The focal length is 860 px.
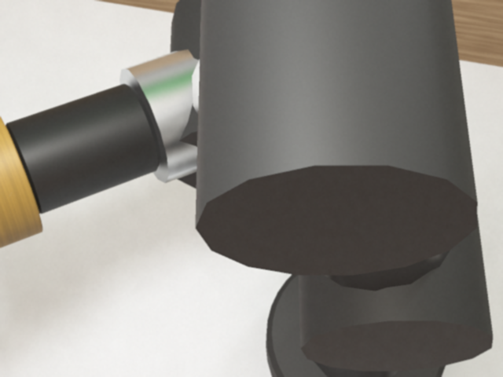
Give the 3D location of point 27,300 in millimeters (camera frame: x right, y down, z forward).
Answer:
(-168, 84, 649)

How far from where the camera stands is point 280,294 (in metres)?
0.615

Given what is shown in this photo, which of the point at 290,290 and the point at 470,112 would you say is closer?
the point at 290,290

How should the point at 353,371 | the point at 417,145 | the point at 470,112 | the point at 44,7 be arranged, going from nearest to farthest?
the point at 417,145 → the point at 353,371 → the point at 470,112 → the point at 44,7

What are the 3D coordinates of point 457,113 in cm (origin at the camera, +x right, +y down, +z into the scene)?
(6.9, -2.5, 28.8)

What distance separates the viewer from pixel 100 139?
49.4 centimetres

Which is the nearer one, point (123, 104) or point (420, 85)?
point (420, 85)

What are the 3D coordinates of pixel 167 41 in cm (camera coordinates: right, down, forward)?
(-7.3, -12.8, 75.1)

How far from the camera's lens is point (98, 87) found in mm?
730

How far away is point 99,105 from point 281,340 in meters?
0.212

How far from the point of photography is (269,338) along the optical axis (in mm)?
602

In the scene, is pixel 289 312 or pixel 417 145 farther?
pixel 289 312

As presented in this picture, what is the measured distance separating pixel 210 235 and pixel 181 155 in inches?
8.27

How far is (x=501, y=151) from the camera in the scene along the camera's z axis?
703 mm

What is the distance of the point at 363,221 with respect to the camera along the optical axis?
29.4 centimetres

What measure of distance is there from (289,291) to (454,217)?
33.2 centimetres

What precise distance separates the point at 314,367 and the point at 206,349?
0.087 meters

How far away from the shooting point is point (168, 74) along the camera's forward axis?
1.662 feet

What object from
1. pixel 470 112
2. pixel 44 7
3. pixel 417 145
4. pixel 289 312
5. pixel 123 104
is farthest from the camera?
pixel 44 7

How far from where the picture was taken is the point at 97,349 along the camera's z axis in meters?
0.632

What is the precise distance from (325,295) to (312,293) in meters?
0.010

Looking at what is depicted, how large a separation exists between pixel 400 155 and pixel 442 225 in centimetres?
4.8

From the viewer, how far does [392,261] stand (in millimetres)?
328
